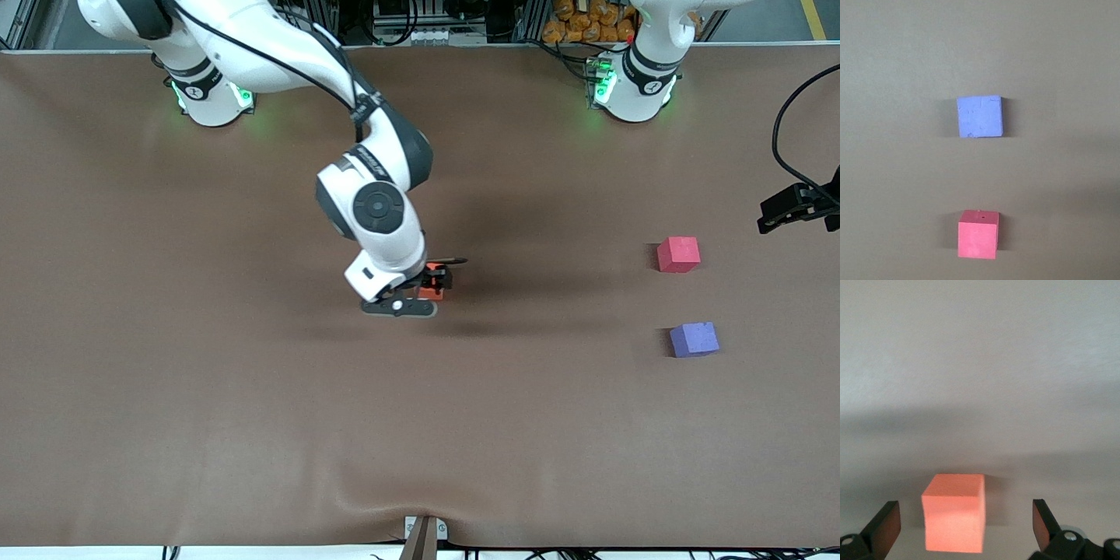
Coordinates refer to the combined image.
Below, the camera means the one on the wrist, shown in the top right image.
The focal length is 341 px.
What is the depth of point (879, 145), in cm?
55.8
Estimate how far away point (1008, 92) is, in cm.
54.1
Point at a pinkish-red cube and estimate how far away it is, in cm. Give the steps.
Pixel: (978, 234)
Opposite edges: (976, 258), (979, 211)
Span in pixels = sqrt((979 - 976)^2 + (258 - 211)^2) = 47 px
True span: about 7.6 cm
Distance from the camera = focal length * true span / span in pixels = 341 * 7.6 / 47 = 55.1 cm
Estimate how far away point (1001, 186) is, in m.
0.572
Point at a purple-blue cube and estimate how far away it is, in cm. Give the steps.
Pixel: (980, 118)
Opposite edges: (957, 118), (1001, 115)
Span in pixels = sqrt((1001 - 957)^2 + (118 - 115)^2) = 44 px
True span: about 6.3 cm
Distance from the camera = focal length * true span / span in pixels = 341 * 6.3 / 44 = 48.8 cm
